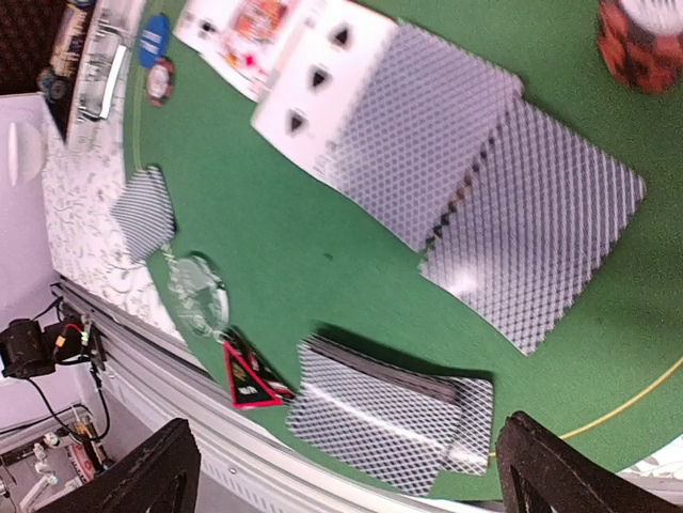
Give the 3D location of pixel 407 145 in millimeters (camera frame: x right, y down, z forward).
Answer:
(27, -46, 149)

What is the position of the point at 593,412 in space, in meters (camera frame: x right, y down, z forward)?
(0.113, 0.071, 0.126)

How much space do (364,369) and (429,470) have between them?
6.2cm

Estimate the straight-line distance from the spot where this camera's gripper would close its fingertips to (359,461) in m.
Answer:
0.097

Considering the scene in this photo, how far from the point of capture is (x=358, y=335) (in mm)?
187

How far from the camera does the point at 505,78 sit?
0.121 m

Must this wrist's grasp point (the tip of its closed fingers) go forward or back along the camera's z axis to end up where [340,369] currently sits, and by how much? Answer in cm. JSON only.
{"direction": "forward", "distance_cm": 8.2}

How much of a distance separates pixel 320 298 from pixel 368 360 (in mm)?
43

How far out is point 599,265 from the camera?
0.117 metres

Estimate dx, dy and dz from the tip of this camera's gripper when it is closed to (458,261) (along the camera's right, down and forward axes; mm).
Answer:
(47, -49, 55)

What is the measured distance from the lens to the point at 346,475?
0.214 m

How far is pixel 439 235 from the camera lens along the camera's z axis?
15.1 cm

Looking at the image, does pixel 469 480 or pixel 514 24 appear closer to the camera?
pixel 514 24

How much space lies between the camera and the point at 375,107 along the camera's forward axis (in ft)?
0.502

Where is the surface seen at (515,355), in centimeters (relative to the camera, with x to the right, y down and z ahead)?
(7.6, 4.4, 14.4)

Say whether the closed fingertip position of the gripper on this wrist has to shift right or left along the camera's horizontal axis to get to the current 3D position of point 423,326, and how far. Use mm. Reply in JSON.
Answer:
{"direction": "right", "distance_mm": 36}

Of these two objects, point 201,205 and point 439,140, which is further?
point 201,205

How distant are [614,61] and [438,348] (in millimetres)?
144

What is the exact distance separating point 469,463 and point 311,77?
0.211 m

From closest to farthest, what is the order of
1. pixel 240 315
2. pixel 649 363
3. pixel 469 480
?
pixel 649 363
pixel 469 480
pixel 240 315

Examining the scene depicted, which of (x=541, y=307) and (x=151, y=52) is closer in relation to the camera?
(x=541, y=307)

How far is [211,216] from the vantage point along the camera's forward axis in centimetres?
23.4

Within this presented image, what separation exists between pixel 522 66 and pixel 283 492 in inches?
13.23

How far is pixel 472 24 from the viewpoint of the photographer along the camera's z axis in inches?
4.90

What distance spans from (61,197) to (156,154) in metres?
0.350

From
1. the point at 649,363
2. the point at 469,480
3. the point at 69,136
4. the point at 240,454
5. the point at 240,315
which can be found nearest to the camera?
the point at 649,363

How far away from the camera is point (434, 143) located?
142 millimetres
